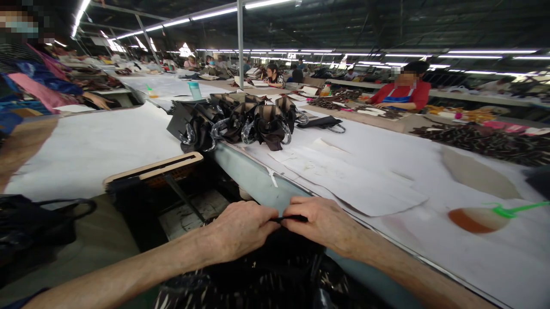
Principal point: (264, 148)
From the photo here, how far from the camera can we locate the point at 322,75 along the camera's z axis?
4.40m

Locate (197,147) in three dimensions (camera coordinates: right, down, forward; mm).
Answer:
(-268, -7, 536)

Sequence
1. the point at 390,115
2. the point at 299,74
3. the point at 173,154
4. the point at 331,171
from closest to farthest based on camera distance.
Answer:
the point at 331,171, the point at 173,154, the point at 390,115, the point at 299,74

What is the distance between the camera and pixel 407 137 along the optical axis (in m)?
0.80

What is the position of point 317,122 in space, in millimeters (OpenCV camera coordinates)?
(315, -209, 781)

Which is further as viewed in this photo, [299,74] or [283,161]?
[299,74]

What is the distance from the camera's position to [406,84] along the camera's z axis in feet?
4.28

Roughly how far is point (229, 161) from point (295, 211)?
1.389 feet

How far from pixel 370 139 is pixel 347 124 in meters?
0.22

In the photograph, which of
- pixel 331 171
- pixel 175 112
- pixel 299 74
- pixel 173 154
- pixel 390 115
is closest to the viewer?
pixel 331 171

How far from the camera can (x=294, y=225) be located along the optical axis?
0.638 ft

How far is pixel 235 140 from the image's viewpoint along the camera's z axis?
1.847 feet

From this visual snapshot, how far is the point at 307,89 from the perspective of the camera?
2032 mm

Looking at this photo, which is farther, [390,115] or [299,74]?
[299,74]

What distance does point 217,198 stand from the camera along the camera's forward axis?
1.03 m

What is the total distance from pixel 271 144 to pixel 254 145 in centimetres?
8.6

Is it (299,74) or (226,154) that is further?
(299,74)

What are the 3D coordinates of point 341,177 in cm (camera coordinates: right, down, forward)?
(26.8, 12.8, 45.9)

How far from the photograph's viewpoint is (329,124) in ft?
2.65

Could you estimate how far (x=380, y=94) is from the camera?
150.5 centimetres

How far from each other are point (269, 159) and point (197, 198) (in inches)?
30.57

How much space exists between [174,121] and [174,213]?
84.2 cm

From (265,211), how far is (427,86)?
82.00 inches
